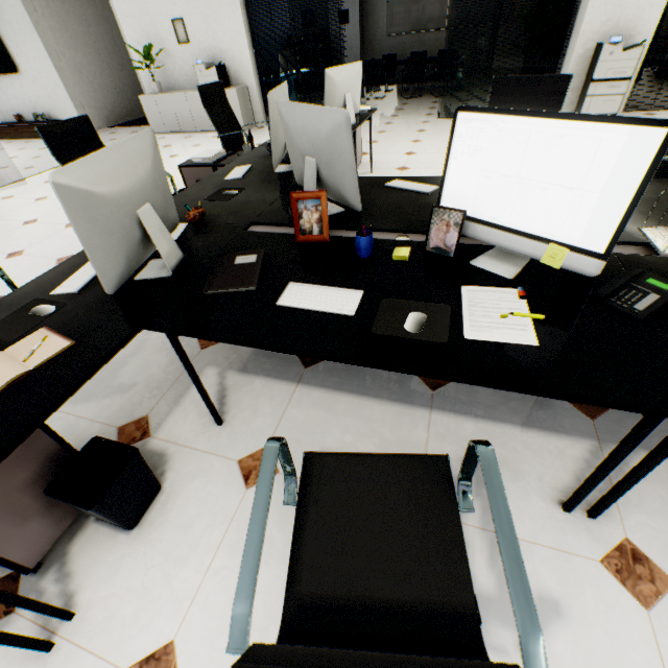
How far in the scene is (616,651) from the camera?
1.04 metres

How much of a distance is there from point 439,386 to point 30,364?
1769 millimetres

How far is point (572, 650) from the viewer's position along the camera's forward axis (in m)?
1.05

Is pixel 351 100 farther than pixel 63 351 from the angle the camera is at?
Yes

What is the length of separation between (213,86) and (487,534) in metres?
5.09

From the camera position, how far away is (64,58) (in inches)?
335

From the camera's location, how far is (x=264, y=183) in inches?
93.7

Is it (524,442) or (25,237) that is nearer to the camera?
(524,442)

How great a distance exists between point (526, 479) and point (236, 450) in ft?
4.39

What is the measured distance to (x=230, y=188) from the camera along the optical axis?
7.72ft

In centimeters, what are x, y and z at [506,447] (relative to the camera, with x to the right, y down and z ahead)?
(81, 53, 156)

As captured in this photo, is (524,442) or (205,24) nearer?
(524,442)

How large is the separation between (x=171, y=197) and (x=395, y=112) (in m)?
8.02

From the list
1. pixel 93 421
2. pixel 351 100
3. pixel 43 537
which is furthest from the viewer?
pixel 351 100

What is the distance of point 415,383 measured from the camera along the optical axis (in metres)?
1.88

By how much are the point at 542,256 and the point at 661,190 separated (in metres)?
1.19

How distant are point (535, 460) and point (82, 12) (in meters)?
13.8

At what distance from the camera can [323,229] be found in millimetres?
1589

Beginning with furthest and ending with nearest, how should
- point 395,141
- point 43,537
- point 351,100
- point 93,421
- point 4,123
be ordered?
point 4,123 > point 395,141 > point 351,100 > point 93,421 > point 43,537

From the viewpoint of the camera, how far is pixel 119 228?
1251 millimetres

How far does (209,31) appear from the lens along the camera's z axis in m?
6.99

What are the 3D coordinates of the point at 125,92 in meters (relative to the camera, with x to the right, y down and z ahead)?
(-6.35, -7.36, 10.18)

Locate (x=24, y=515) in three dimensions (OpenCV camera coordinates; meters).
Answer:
(-1.15, 0.68, 1.25)
